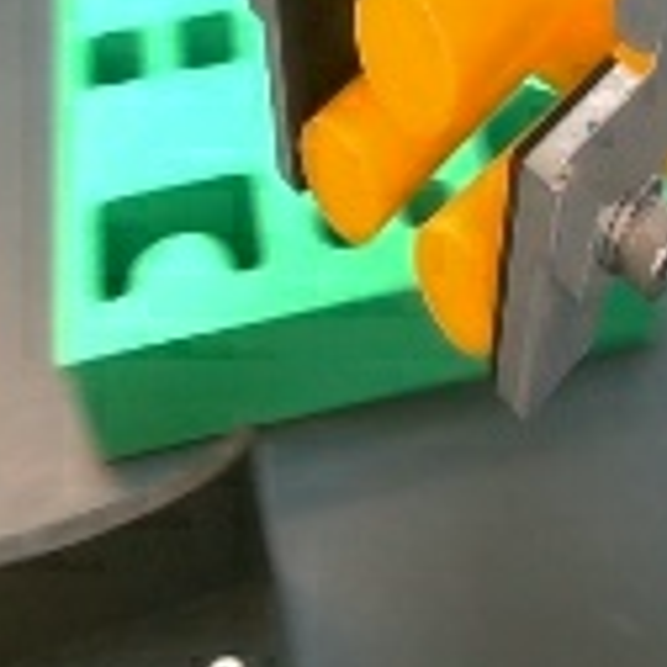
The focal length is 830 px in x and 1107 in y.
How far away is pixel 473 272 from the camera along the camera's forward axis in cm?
12.9

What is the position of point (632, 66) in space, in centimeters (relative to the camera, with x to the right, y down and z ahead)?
(3.9, -2.6, 10.6)

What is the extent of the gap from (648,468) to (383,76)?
8.86 inches

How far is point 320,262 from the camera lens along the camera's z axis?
0.992 feet

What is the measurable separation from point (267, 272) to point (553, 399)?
0.121 metres

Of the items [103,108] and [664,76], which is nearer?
[664,76]

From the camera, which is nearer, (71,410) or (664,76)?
(664,76)

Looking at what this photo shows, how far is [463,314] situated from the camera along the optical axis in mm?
134

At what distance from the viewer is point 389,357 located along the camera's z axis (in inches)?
12.46

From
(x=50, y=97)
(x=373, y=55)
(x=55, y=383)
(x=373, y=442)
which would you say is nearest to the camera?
(x=373, y=55)

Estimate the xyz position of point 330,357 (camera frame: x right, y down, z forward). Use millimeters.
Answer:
(0, 7, 310)

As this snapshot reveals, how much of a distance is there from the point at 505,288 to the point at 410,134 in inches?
1.23

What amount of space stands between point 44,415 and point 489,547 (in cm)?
18.1

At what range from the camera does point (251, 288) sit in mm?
298

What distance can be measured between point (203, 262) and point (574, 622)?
165mm

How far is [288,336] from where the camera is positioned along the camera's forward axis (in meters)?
0.299

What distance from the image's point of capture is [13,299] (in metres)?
0.368

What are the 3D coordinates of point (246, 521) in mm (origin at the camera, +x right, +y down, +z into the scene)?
(-28, 46, 265)

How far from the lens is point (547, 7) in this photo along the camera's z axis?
12.6 centimetres

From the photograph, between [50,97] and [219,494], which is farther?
[50,97]

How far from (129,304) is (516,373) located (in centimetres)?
19.9

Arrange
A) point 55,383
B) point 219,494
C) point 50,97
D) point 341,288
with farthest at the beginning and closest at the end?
point 50,97 → point 55,383 → point 341,288 → point 219,494

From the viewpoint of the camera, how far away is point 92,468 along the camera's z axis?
32.6 cm
